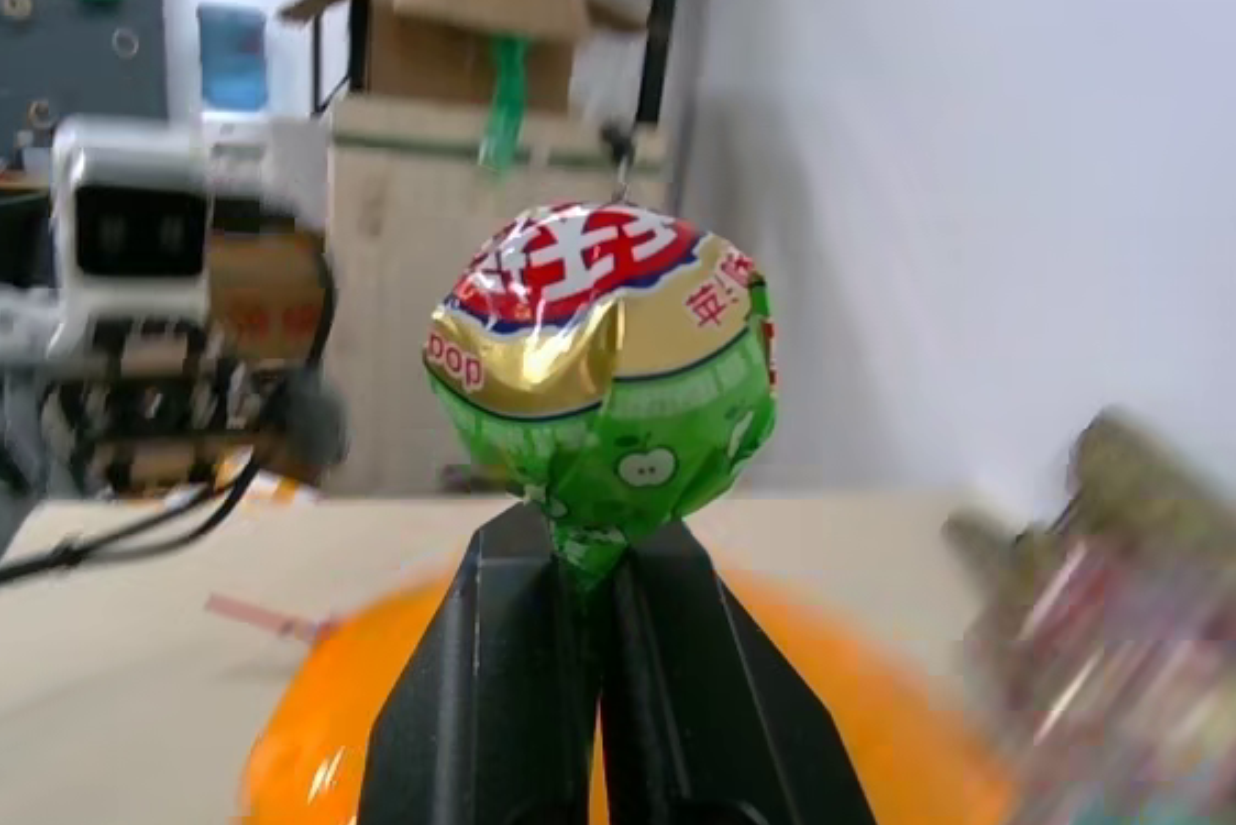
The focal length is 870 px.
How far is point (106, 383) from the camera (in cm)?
28.3
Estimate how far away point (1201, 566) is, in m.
0.56
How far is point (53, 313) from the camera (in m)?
0.29
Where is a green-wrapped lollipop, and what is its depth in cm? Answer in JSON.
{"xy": [605, 366], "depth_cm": 6.7}
